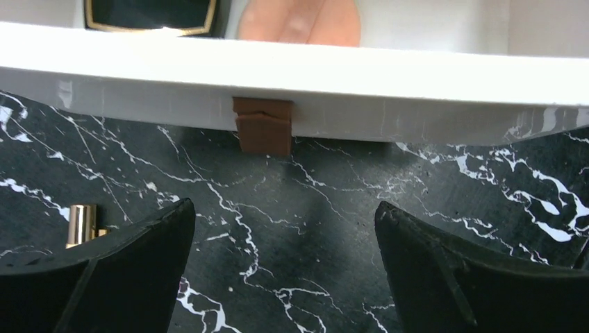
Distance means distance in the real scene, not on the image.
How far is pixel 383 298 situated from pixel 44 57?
0.777 ft

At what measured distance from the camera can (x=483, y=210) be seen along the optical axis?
8.93 inches

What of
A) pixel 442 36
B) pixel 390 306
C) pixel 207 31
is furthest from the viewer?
pixel 390 306

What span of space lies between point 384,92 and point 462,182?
0.593 ft

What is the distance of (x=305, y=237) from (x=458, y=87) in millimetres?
167

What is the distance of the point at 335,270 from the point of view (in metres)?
0.227

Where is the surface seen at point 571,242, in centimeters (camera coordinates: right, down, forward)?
(21.2, 5.5, 22.3)

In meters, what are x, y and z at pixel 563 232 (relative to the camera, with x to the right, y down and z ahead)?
(0.207, 0.047, 0.224)

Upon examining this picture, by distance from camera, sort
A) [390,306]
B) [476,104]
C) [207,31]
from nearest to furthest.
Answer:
[476,104] < [207,31] < [390,306]

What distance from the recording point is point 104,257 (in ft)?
0.253

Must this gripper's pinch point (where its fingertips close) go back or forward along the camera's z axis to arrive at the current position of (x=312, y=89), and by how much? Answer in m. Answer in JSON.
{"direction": "back", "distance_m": 0.063}

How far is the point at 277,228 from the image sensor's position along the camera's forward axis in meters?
0.231

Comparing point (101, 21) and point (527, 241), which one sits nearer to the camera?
point (101, 21)

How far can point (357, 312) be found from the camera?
22.4cm

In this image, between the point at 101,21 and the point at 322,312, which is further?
the point at 322,312

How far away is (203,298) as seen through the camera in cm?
22.9

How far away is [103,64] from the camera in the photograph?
8.6cm

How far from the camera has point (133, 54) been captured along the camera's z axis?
0.284ft

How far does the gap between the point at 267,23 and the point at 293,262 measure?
165 mm

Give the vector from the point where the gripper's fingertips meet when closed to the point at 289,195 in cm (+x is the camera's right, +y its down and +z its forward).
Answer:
(0.3, 0.3, 8.3)

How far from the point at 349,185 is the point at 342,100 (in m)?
0.146

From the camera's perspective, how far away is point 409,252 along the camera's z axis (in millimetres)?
107

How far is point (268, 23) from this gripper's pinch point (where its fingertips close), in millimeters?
91

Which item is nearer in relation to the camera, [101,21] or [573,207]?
[101,21]

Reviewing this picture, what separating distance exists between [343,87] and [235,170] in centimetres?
16.2

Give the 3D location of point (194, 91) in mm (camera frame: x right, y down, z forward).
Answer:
(-30, -25, 94)

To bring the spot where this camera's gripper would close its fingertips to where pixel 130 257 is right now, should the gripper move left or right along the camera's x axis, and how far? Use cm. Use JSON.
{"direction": "left", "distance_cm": 4.4}
